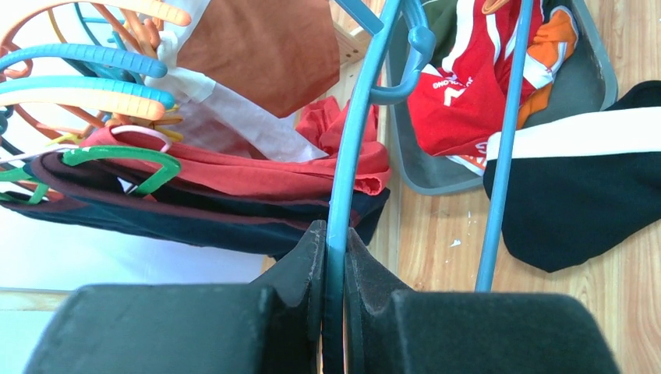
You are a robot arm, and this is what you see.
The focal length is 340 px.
Euclidean distance the red underwear at (452, 101) to the black underwear at (577, 210) (m) ... 0.179
Euclidean distance the spot at pixel (462, 164) to the tray at (581, 87) (m) ... 0.161
Euclidean distance the spot at pixel (119, 188) to the spot at pixel (324, 143) (m) ... 0.400
Euclidean distance the spot at pixel (592, 65) to the spot at pixel (335, 287) (m) ... 0.430
Euclidean distance the spot at pixel (86, 324) to the spot at pixel (460, 161) (m) ... 0.472
distance camera to the tray at (581, 87) (m) ... 0.390
